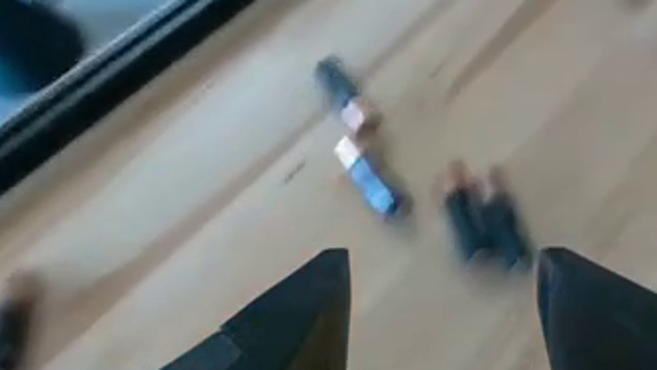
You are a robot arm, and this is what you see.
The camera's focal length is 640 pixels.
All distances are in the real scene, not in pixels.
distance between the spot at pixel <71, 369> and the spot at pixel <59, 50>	1.499 m.
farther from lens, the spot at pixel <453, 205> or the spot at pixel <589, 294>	The spot at pixel <453, 205>.
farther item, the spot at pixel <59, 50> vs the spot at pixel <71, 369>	The spot at pixel <59, 50>.
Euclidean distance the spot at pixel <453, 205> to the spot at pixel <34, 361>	0.194 m.
